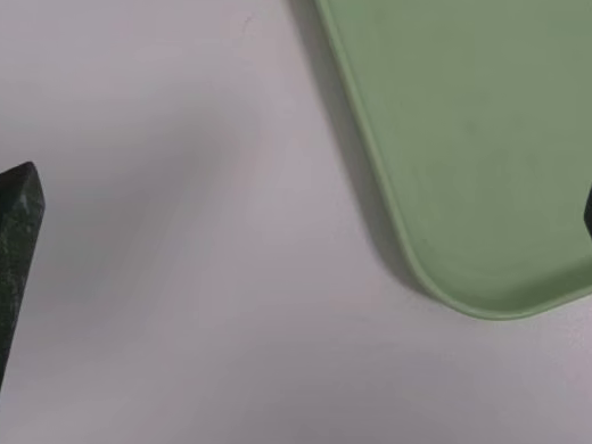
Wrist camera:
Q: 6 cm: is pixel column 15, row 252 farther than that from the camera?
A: yes
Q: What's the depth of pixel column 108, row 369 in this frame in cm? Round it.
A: 24 cm
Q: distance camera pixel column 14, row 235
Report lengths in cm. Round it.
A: 11 cm
